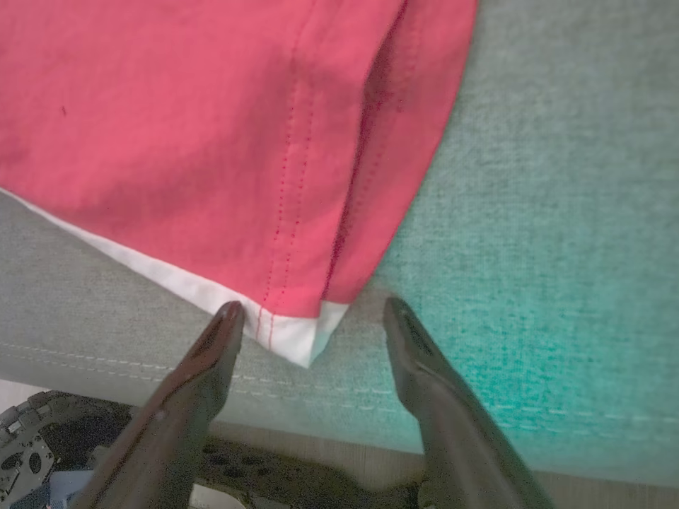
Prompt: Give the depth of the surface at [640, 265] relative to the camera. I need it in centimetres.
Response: around 8 centimetres

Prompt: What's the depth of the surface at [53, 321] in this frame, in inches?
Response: around 5 inches

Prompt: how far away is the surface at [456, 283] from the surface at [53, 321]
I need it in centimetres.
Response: around 16 centimetres

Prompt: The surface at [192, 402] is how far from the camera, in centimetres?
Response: around 7 centimetres

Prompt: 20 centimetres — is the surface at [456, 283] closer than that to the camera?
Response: yes

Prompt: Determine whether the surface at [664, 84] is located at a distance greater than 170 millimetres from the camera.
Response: no

